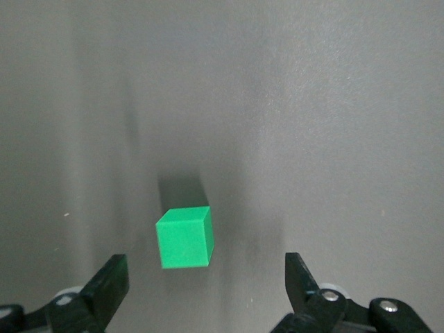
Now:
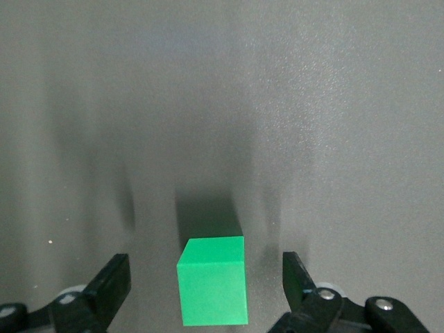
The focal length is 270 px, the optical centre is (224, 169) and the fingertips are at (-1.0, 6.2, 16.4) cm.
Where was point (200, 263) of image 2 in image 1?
[173, 222]
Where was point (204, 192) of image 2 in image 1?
[179, 173]
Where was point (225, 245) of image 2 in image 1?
[194, 211]
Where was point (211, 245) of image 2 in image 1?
[184, 212]
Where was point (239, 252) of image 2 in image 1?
[203, 214]
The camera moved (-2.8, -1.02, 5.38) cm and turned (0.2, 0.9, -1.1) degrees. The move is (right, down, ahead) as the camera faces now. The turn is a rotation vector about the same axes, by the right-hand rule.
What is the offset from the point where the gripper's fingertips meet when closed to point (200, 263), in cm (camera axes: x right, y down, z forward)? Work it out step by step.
Same point in image 1: (173, 222)
Lens distortion: small
Corrected for the turn = (173, 222) rotated by (-0.2, -0.9, 1.1) degrees = (168, 222)
Disparity in y = 222 - 263 = -41 px
Pixels from centre = 222 - 169 = 53 px
Depth = (focal length · move down - pixels from centre · move ahead) / disparity = (270 · (-1.02) - 53 · 5.38) / (-41) = (-275.4 - 285.14) / (-41) = -560.54 / (-41) = 13.7 cm
Right of the camera = (x - centre x) · depth / focal length = (200 - 224) · 13.7 / 270 = -1.2 cm
Down from the camera = (y - centre y) · depth / focal length = (263 - 169) · 13.7 / 270 = 4.8 cm
From the fingertips = (right, down, depth) - fingertips = (-1.2, 4.8, 13.7) - (-1.0, 6.2, 16.4) = (-0.2, -1.4, -2.7) cm
Would closing now pinch that exact spot? maybe
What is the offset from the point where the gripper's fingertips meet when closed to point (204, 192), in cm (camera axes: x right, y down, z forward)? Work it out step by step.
Same point in image 1: (179, 173)
Lens distortion: small
Corrected for the turn = (179, 173) rotated by (-0.2, -0.9, 1.1) degrees = (175, 173)
Disparity in x = 175 - 204 = -29 px
Pixels from centre = 175 - 224 = -49 px
Depth = (focal length · move right - pixels from centre · move ahead) / disparity = (270 · (-2.8) - (-49) · 5.38) / (-29) = (-756 - (-263.62)) / (-29) = -492.38 / (-29) = 17.0 cm
Right of the camera = (x - centre x) · depth / focal length = (204 - 224) · 17.0 / 270 = -1.3 cm
Down from the camera = (y - centre y) · depth / focal length = (192 - 169) · 17.0 / 270 = 1.4 cm
From the fingertips = (right, down, depth) - fingertips = (-1.3, 1.4, 17.0) - (-1.0, 6.2, 16.4) = (-0.3, -4.8, 0.6) cm
Would closing now pinch that exact spot? no
